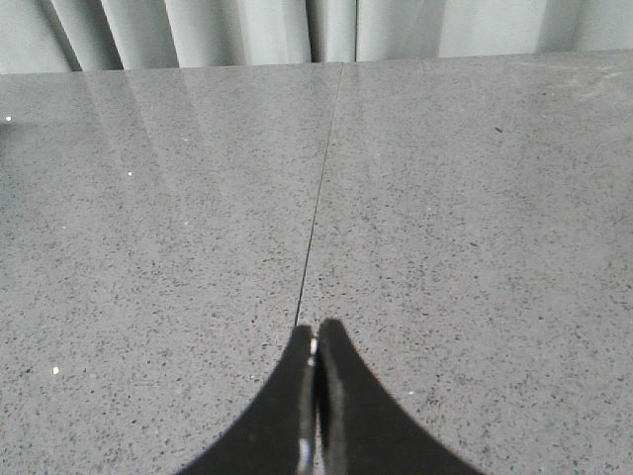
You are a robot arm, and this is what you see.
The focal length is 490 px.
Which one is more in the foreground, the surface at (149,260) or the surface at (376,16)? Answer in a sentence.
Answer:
Of the surface at (149,260) and the surface at (376,16), nearest the camera position is the surface at (149,260).
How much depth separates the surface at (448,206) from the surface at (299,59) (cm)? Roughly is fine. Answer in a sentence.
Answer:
The depth of the surface at (299,59) exceeds that of the surface at (448,206) by 26 centimeters.
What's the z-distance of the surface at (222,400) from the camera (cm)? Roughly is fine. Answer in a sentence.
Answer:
The picture puts the surface at (222,400) at a depth of 28 centimeters.
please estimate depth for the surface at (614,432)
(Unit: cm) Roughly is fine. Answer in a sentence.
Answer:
The camera sees the surface at (614,432) at a depth of 25 centimeters.
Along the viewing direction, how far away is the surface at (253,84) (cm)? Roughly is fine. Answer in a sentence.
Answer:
Measured from the camera, the surface at (253,84) is 61 centimeters away.
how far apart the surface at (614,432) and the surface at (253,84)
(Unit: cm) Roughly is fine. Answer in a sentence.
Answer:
Measured point to point, the surface at (614,432) and the surface at (253,84) are 51 centimeters apart.
